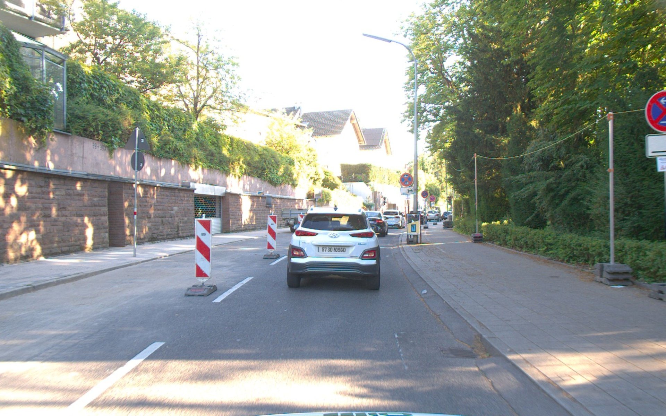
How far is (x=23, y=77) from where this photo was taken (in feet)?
50.1

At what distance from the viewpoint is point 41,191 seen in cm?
1518

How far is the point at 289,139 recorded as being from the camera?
2004 inches

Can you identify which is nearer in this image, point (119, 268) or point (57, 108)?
point (119, 268)

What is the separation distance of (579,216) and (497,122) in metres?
8.54

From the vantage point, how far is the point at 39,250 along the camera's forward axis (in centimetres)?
1512

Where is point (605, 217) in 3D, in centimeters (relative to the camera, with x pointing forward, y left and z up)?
(1369, -652, -31)

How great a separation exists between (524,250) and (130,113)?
15683mm

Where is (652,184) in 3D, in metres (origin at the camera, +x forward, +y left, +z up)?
(11.96, -6.71, 0.40)

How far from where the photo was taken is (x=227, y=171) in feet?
113

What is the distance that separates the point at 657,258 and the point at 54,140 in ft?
52.7

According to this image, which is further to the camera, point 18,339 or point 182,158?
point 182,158

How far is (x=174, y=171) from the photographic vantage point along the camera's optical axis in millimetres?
26762

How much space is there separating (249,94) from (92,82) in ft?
47.8

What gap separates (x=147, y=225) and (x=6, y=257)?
873cm

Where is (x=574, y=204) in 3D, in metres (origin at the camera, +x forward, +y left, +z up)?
(17.13, -7.21, 0.00)

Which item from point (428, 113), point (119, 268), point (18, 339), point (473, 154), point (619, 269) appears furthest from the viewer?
point (428, 113)

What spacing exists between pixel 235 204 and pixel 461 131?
1508 cm

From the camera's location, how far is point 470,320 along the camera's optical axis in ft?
25.1

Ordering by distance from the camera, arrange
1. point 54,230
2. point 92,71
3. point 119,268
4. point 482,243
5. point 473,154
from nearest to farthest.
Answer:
point 119,268
point 54,230
point 92,71
point 482,243
point 473,154

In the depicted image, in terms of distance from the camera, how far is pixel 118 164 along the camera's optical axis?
2128 centimetres

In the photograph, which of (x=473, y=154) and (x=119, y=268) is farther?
(x=473, y=154)

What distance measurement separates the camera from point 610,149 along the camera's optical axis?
13331mm
